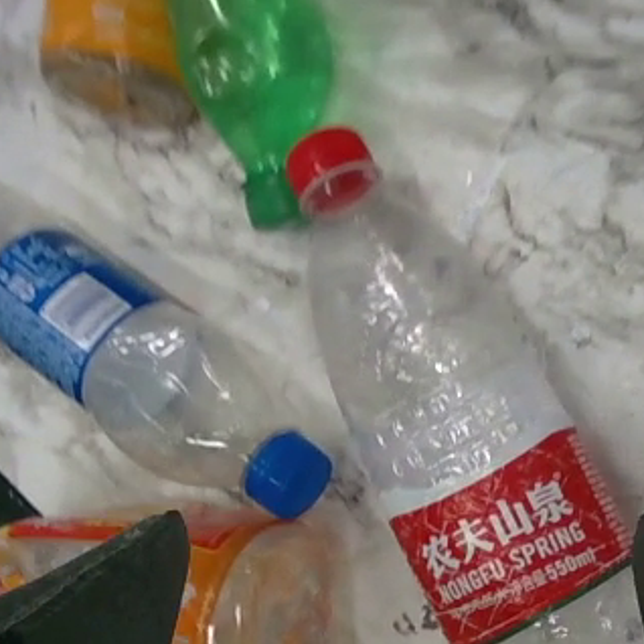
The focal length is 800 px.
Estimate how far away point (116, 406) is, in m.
0.30
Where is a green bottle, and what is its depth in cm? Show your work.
Position in the image: (254, 41)
Edges: (189, 88), (334, 56)
Size in the image = sqrt((334 - 189)^2 + (88 - 56)^2) = 148 px
Physical size: about 5.7 cm
Distance = focal length * physical size / size in the image = 800 * 5.7 / 148 = 30.8 cm
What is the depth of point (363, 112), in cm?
32.5
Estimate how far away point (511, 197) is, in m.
0.30
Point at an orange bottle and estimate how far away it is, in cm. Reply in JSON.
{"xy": [104, 41], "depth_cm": 30.9}
